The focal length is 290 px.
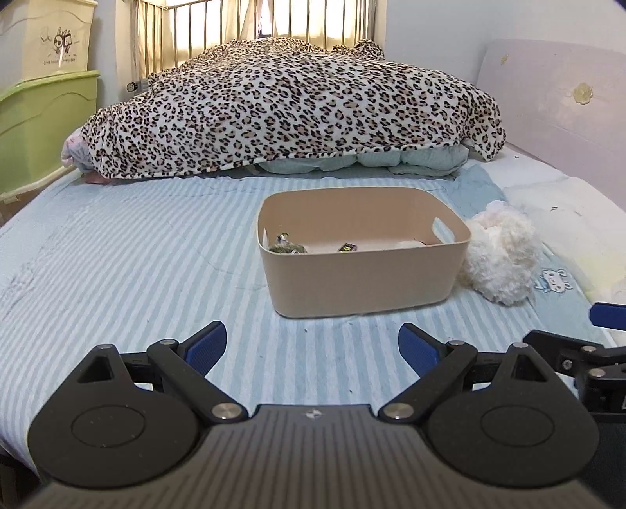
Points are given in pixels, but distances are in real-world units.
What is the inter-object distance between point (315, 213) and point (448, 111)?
56.8cm

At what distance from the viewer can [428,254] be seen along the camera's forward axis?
0.342 meters

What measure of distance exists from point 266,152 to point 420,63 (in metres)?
1.048

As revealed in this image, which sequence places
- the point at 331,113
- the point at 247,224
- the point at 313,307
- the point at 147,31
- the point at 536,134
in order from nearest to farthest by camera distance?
the point at 313,307 < the point at 247,224 < the point at 331,113 < the point at 536,134 < the point at 147,31

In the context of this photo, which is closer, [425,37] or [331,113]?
[331,113]

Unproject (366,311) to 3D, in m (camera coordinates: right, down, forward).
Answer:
(0.071, 0.077, 0.393)

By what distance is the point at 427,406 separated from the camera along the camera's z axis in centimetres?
6.1

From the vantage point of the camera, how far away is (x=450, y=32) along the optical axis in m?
1.058

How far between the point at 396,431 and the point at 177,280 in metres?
0.456

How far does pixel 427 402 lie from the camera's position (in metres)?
0.062

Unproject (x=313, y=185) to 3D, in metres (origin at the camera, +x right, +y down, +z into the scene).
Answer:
(-0.001, -0.187, 0.776)

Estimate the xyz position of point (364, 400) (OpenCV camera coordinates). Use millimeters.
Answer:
(55, 161, 291)

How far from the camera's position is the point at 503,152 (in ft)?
2.872

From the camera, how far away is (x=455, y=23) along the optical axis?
1020 millimetres

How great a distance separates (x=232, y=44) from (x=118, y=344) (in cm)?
173.2

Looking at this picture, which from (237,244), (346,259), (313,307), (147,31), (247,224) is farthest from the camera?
(147,31)

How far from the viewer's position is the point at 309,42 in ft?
5.295

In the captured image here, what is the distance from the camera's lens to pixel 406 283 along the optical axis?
368mm

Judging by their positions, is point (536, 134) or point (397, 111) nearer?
point (397, 111)

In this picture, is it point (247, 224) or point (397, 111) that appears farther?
point (397, 111)

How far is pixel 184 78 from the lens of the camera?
0.779 metres

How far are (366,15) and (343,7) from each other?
42.2 centimetres

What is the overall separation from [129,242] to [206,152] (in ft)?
1.229
